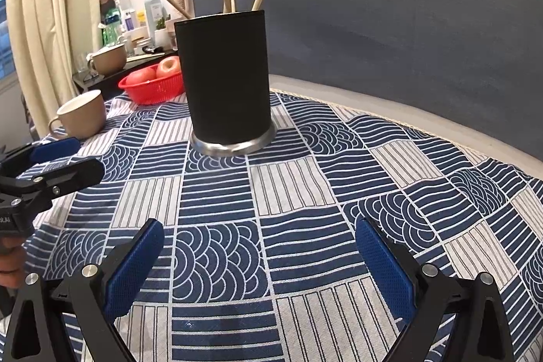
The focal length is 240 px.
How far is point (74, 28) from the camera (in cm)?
75.9
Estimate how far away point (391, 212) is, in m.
0.19
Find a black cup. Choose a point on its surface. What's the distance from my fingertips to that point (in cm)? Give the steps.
Where the fingertips would meet: at (258, 219), depth ≈ 12.9 cm
Black cup: at (223, 56), depth ≈ 22.7 cm
Ahead = object depth - fingertip depth = 22.7 - 12.9 = 9.8 cm
Right of the fingertips ≈ -3.5 cm
Down from the fingertips ≈ -13.6 cm
Total distance = √(ahead² + right² + down²) = √(9.8² + (-3.5)² + (-13.6)²) = 17.1 cm
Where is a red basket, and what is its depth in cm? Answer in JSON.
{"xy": [163, 88], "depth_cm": 43.3}
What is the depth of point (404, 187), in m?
0.21
